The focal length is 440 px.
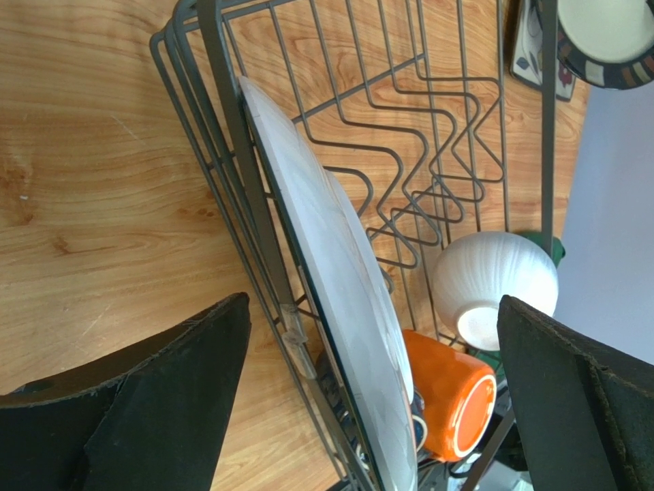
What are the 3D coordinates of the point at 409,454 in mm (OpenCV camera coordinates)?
(24, 62, 128)

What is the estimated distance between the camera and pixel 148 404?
85mm

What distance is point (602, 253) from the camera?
0.766 m

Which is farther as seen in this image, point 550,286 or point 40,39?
point 550,286

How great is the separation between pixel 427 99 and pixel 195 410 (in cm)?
35.0

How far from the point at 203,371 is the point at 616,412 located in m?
0.089

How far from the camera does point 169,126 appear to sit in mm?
240

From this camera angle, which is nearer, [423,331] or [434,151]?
[434,151]

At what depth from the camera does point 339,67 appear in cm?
31.1

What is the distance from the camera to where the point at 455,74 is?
412mm

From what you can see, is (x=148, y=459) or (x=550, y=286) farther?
(x=550, y=286)

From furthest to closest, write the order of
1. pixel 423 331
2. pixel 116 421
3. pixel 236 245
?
1. pixel 423 331
2. pixel 236 245
3. pixel 116 421

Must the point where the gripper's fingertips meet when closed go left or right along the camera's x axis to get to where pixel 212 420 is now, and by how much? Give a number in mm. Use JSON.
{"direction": "left", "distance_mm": 45}

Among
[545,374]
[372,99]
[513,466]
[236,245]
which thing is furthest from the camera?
[513,466]

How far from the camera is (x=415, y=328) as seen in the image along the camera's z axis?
45.8cm

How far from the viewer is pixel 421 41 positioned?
36.5 cm

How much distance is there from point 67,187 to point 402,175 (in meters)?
0.257

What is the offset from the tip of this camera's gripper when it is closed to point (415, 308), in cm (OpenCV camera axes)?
(7.7, 4.5, 30.4)

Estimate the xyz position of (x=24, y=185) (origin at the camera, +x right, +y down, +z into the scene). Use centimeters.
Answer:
(-12.9, -2.6, 20.3)

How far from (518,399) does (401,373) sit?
40 mm

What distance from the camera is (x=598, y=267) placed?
0.774 metres

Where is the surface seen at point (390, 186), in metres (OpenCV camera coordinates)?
(0.055, -0.050, 0.377)

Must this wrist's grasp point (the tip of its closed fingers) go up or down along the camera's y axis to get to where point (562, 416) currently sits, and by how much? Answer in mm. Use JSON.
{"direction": "down", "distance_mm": 17}

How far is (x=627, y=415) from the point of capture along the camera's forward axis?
6.6cm

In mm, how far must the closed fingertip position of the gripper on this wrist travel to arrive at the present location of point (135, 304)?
155

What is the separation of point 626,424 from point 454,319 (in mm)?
322

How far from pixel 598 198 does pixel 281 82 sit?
0.716 meters
